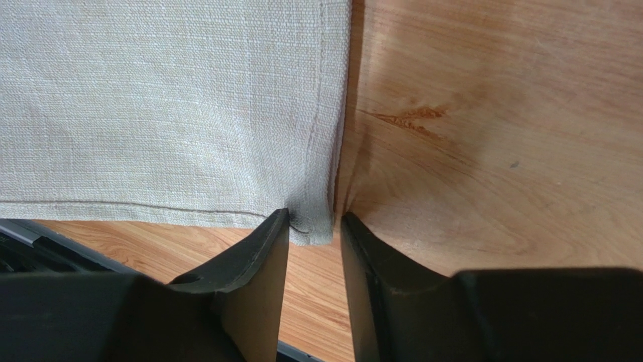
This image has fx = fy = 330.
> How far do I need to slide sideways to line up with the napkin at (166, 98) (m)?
left 0.066 metres
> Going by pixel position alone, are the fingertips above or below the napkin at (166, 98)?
below
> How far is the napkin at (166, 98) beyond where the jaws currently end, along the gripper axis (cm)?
3.6 centimetres
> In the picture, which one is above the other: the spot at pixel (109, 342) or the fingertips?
the fingertips
